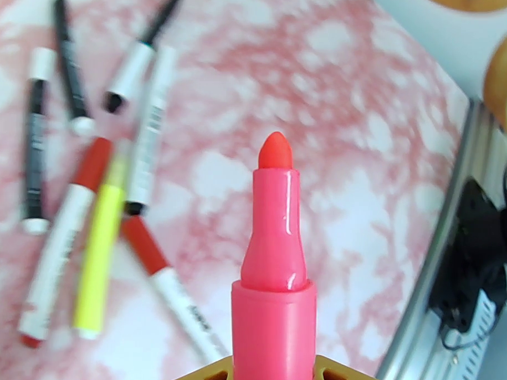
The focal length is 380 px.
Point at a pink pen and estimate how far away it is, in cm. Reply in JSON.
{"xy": [275, 294], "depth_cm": 5.7}
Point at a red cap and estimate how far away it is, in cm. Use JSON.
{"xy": [134, 230], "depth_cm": 22.1}
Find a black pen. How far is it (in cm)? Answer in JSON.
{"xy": [129, 76], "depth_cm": 25.8}
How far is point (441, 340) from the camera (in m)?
0.320
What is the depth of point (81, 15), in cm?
27.2
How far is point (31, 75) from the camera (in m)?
0.233
